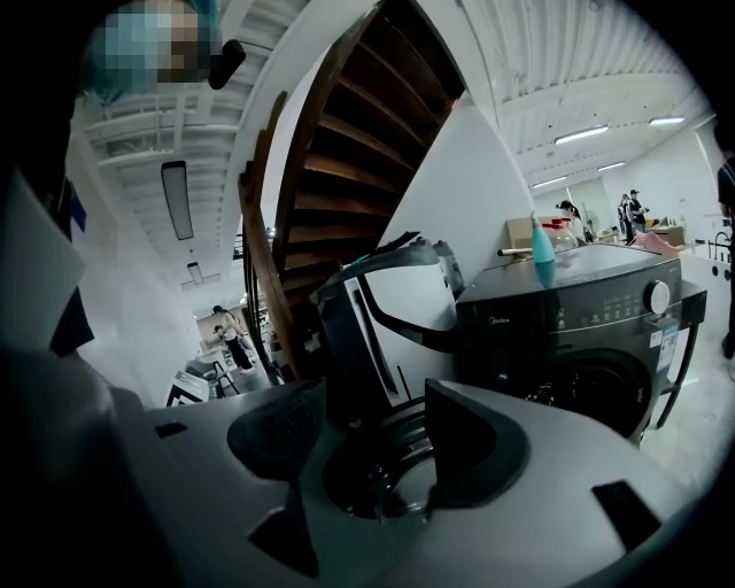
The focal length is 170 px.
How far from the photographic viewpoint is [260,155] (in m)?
0.99

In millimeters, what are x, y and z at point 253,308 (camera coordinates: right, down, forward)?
(-1624, 168, 2137)

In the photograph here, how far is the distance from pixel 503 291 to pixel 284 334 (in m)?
1.49

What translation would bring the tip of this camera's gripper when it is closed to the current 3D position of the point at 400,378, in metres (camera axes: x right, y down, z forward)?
(0.139, 0.313, 0.617)

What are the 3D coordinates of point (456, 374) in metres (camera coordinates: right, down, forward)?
(0.367, 0.337, 0.661)

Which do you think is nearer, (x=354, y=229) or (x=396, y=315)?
(x=396, y=315)

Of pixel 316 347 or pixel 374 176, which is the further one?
pixel 316 347

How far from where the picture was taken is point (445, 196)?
1503 millimetres

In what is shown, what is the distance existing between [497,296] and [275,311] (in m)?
1.47

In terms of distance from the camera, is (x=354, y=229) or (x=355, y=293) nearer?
(x=355, y=293)

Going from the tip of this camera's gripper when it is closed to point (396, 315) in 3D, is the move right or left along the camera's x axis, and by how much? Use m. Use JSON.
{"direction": "right", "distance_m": 0.112}

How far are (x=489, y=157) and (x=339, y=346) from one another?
6.689 feet

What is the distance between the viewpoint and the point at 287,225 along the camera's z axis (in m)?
1.11

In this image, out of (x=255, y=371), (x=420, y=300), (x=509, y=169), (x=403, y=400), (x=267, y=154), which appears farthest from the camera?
(x=255, y=371)

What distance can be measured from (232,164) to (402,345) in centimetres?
204.8

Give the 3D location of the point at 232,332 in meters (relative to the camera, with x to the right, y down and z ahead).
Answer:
(-2.961, 0.779, 3.115)

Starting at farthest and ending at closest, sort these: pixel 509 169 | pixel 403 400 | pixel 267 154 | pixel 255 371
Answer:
pixel 255 371, pixel 509 169, pixel 267 154, pixel 403 400

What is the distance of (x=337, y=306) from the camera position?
2.707 ft

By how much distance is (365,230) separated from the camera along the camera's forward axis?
1.85 meters

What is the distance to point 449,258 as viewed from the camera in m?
1.35

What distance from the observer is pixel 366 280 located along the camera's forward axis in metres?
0.71

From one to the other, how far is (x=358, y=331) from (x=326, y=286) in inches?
10.72

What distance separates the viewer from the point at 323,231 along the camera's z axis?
57.30 inches

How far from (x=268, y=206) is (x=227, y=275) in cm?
290.9

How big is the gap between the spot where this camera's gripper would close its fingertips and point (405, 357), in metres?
0.64

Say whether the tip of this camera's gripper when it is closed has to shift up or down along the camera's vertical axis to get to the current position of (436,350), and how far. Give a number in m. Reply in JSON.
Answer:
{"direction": "down", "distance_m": 0.167}

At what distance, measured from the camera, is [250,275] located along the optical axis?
1.77 m
